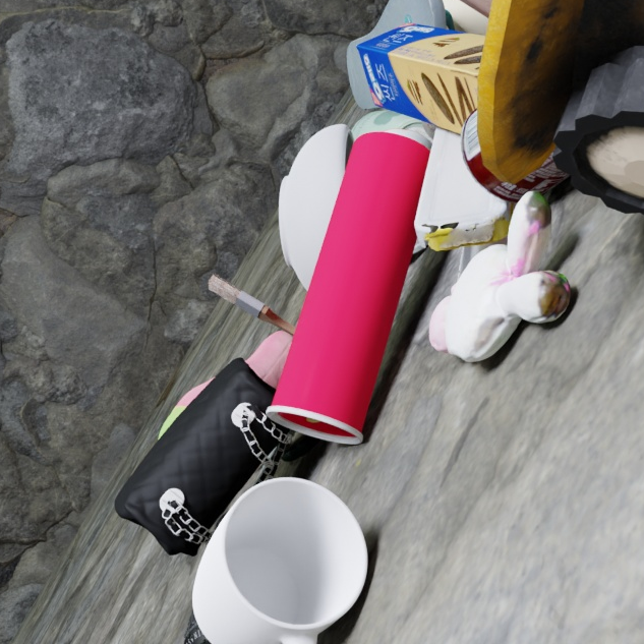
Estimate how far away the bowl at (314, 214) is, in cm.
87.7
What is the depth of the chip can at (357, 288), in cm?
67.9
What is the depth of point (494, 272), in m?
0.494
